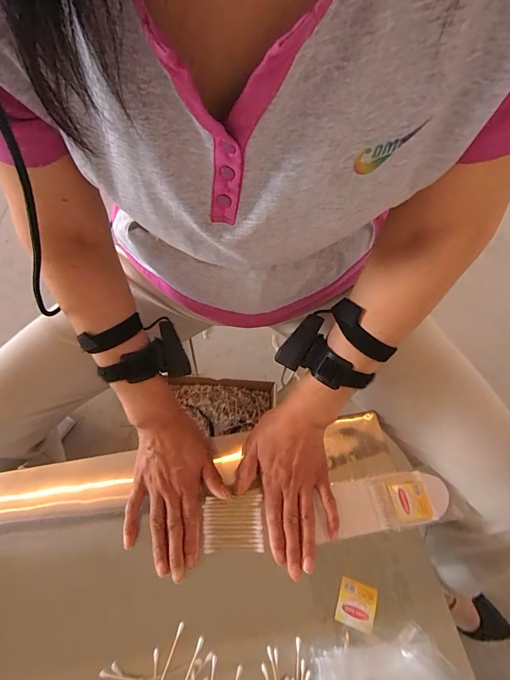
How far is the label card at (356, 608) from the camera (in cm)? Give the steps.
Edge pixels: (361, 582), (352, 629)
Physical size ≈ 5.2 cm
Apparent size = √((361 − 352)² + (629 − 582)²) = 48 px
Focal length ≈ 360 px
Depth = focal length × physical size ÷ apparent size = 360 × 5.2 ÷ 48 = 39.0 cm
